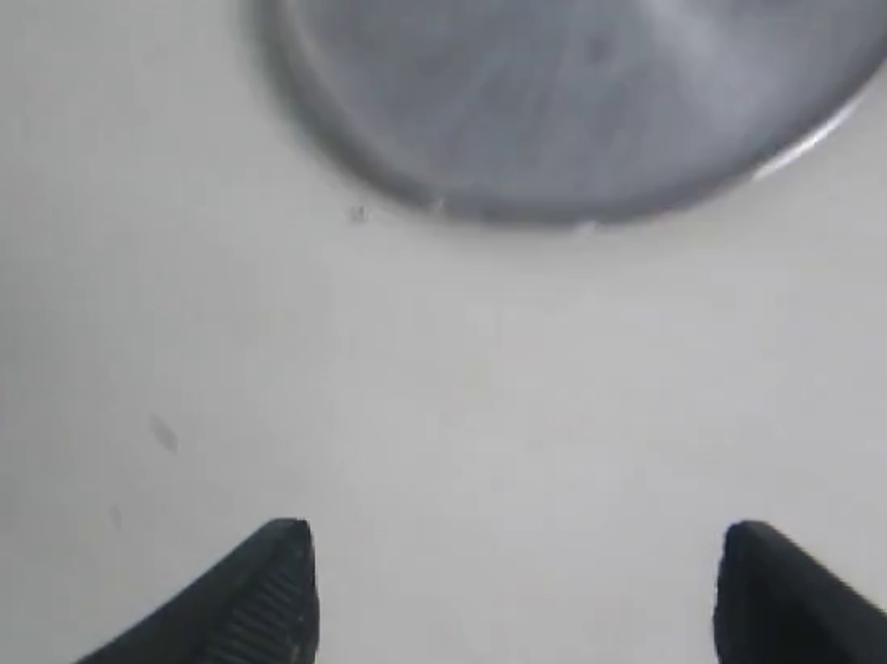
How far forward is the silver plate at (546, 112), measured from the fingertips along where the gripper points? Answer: Moving straight along its axis, the tool tip reaches the level of the silver plate at (546, 112) after 21.6 centimeters.
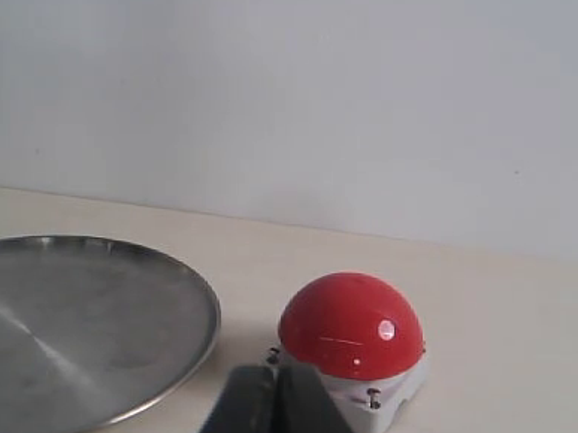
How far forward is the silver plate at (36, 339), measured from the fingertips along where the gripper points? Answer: Moving straight along its axis, the tool tip reaches the level of the silver plate at (36, 339) after 34.4 centimeters.
